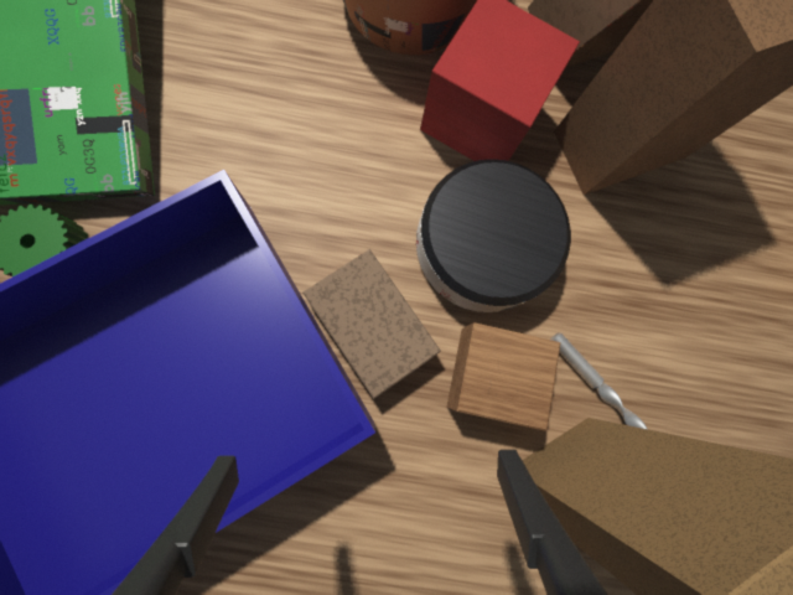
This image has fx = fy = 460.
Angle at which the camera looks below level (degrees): 80 deg
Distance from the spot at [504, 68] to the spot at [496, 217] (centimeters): 7.7 cm
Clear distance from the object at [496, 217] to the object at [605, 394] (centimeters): 2.7 cm
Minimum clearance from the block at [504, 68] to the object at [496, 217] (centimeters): 0.6 cm
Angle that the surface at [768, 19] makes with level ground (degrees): 0 deg
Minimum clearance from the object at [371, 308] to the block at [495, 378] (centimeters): 1.2 cm
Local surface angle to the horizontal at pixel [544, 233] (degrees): 0 deg
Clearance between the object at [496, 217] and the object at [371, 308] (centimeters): 2.0 cm
